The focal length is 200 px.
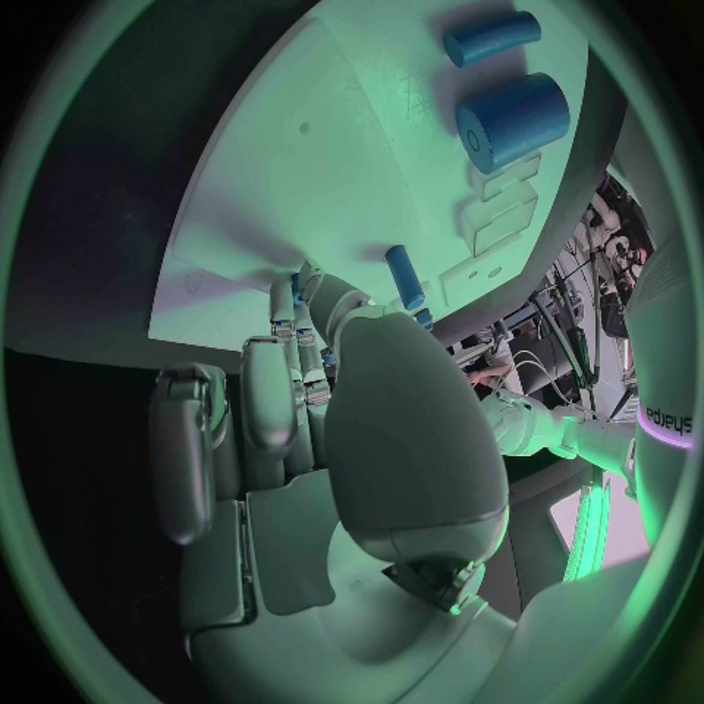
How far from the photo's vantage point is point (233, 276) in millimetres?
121

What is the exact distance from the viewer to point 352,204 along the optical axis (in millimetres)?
108

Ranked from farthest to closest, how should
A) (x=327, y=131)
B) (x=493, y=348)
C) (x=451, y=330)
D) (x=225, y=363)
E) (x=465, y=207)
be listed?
1. (x=493, y=348)
2. (x=451, y=330)
3. (x=225, y=363)
4. (x=465, y=207)
5. (x=327, y=131)

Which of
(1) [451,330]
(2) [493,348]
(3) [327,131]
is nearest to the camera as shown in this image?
(3) [327,131]

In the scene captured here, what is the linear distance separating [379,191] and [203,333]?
0.621 feet

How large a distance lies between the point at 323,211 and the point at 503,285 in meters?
0.38

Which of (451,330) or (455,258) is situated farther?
(451,330)

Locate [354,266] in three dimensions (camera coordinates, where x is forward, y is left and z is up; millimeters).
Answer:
(155, -6, 55)

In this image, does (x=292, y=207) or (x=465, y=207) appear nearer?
(x=292, y=207)

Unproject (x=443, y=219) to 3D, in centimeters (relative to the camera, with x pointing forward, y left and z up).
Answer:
(13.6, -7.9, 8.6)

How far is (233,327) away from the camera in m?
0.18

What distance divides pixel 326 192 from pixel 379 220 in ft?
0.14

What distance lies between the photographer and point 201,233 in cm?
8.7

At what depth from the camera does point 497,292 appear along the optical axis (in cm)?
33.2

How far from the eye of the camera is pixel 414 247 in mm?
157

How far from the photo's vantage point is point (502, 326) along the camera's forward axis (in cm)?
103.5

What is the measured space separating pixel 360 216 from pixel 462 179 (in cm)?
7.9

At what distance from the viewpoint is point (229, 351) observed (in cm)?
21.8

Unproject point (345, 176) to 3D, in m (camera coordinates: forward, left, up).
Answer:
(0.091, 0.001, 0.076)

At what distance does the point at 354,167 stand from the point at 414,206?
0.05 metres

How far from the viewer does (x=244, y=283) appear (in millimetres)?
131

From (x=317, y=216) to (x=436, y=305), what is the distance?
0.23 meters

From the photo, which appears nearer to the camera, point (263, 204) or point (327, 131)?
point (327, 131)
